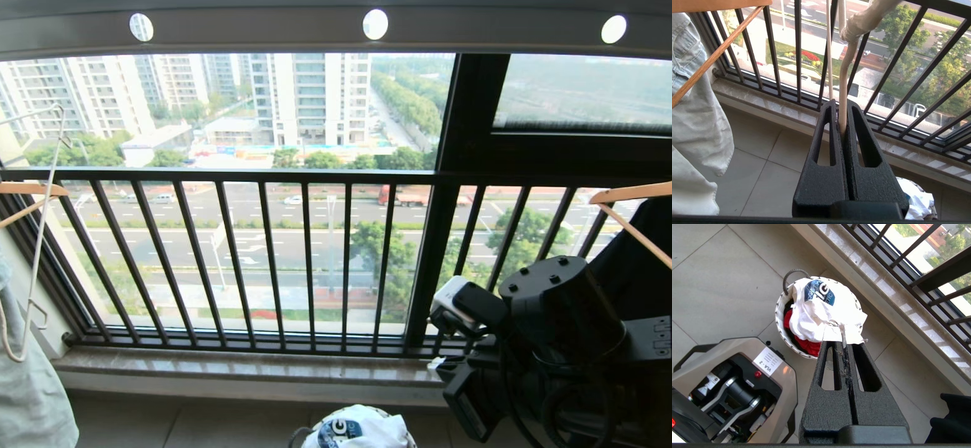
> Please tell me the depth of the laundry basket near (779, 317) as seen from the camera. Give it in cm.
About 91.3 centimeters
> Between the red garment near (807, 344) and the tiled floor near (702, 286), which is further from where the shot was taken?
The tiled floor
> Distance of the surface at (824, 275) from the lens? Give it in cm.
About 130.4 centimeters
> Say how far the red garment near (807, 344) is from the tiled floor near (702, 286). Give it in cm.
About 83.1 centimeters
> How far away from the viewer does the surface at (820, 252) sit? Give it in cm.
About 120.6 centimeters
